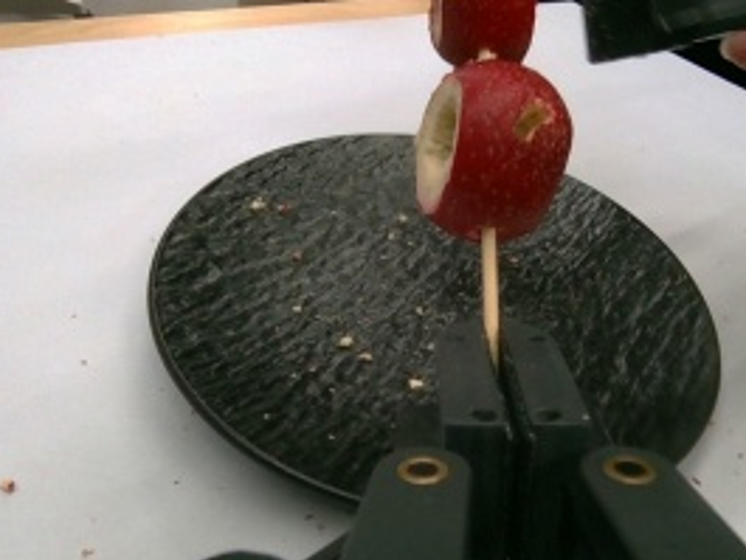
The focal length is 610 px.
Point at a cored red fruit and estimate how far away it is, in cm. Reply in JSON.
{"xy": [496, 130], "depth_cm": 9.4}
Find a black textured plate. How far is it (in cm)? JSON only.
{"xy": [313, 285], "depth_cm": 23.1}
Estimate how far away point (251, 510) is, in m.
0.175
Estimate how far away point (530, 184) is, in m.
0.098
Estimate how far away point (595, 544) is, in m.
0.067
